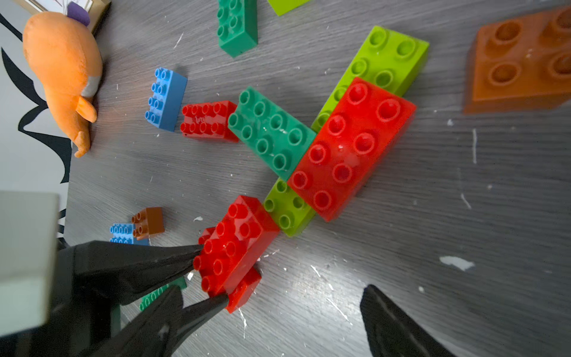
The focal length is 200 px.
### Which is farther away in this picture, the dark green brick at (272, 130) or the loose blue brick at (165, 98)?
The loose blue brick.

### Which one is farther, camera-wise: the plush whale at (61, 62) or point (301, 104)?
The plush whale at (61, 62).

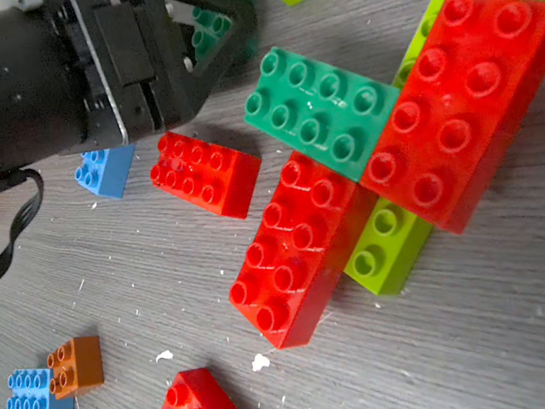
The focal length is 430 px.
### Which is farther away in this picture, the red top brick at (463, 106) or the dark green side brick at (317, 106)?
The dark green side brick.

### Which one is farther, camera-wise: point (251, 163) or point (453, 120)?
Point (251, 163).

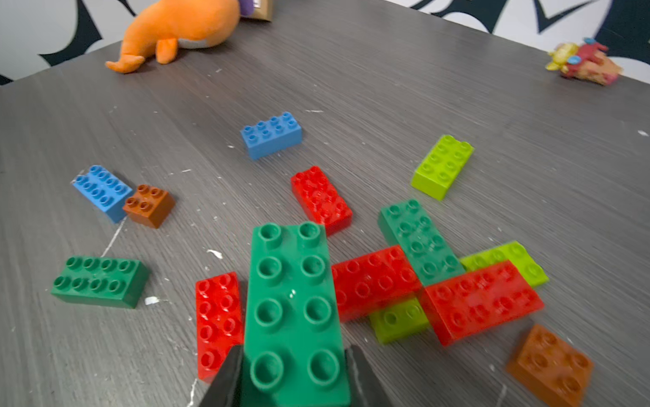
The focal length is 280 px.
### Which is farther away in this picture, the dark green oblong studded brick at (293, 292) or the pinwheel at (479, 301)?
The pinwheel.

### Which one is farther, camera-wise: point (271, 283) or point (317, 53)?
Point (317, 53).

